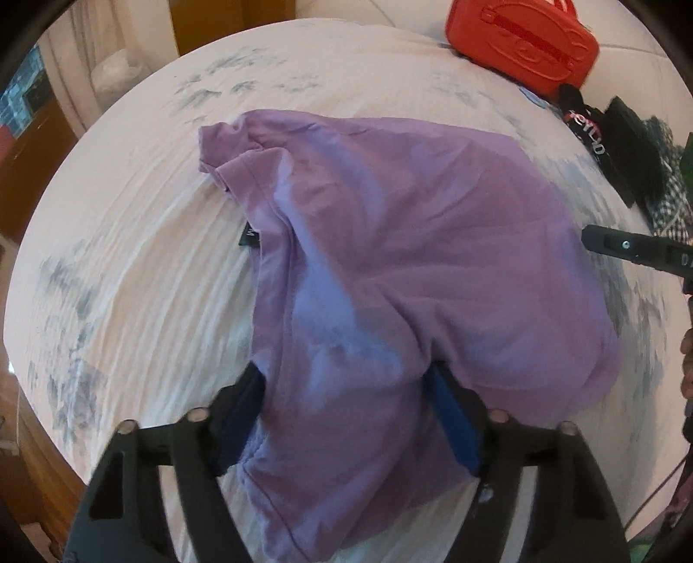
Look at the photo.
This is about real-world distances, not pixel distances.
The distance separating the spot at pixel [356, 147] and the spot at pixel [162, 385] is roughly 175 mm.
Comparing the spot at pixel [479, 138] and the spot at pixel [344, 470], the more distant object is the spot at pixel [479, 138].
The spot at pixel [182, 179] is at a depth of 155 mm.
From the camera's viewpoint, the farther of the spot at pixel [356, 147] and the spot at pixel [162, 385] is the spot at pixel [356, 147].
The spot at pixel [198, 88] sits 208 mm from the camera.
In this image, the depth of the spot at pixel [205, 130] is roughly 139 mm.
